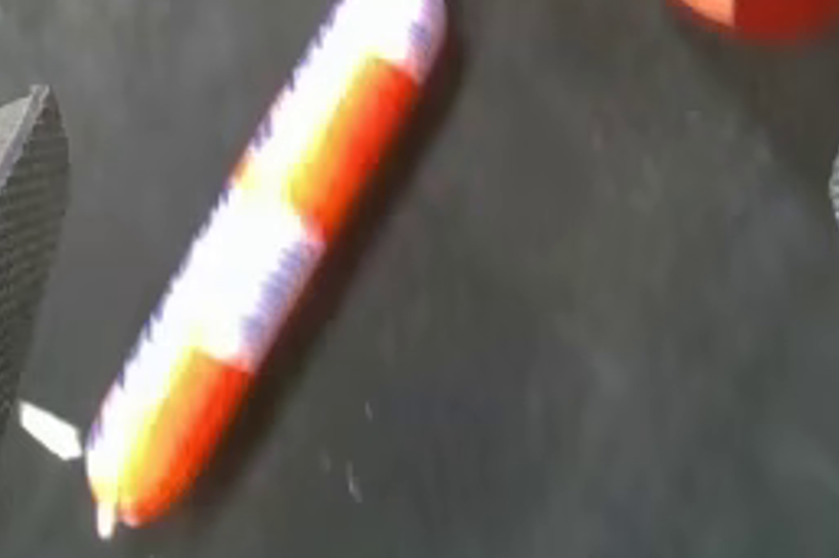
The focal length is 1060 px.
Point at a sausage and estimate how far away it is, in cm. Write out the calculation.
Pixel: (266, 243)
Opposite edges: (217, 209), (315, 267)
Span in the image = sqrt((315 - 217)**2 + (267 - 209)**2) = 114 px
Real span ~ 3.1 cm
Depth = focal length * real span / span in the image = 1060 * 3.1 / 114 = 28.8 cm
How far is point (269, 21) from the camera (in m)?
0.32
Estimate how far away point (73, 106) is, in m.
0.34
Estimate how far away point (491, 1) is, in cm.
30.3
